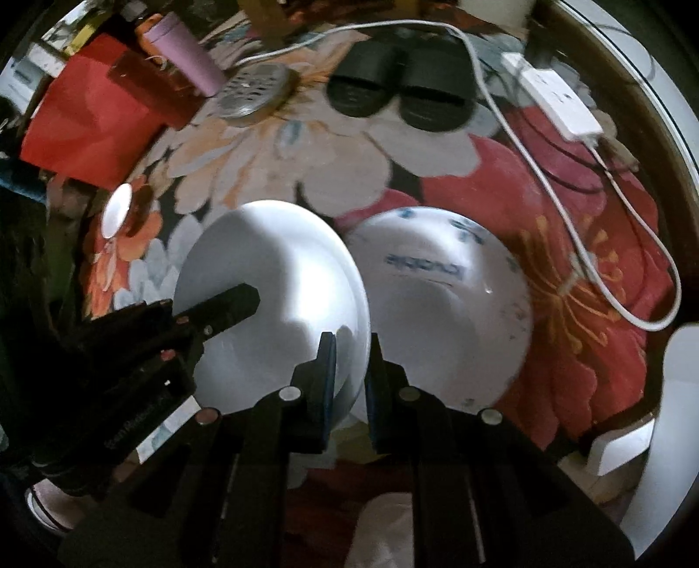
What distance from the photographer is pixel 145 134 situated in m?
0.395

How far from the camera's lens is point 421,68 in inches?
10.01

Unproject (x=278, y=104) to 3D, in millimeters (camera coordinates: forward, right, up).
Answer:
(342, -103, 266)

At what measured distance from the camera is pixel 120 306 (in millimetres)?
371

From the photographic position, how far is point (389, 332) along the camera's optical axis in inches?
9.21

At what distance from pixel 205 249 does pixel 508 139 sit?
351 millimetres

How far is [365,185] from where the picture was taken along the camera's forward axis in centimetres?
29.4

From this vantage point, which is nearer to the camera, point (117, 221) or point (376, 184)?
point (376, 184)

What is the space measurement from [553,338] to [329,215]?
286mm

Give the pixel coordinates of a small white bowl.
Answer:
[117,211]

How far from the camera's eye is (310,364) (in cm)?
9.8

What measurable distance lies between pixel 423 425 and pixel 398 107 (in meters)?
0.359

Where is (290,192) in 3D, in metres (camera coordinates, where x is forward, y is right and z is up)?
(0.316, -0.067, 0.106)

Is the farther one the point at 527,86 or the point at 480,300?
the point at 527,86

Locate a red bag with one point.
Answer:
[88,126]

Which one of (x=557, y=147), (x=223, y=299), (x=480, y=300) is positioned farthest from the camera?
(x=557, y=147)

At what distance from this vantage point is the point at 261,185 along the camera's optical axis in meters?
0.328

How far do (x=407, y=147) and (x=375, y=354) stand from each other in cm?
27.3

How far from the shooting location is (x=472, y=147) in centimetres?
27.2
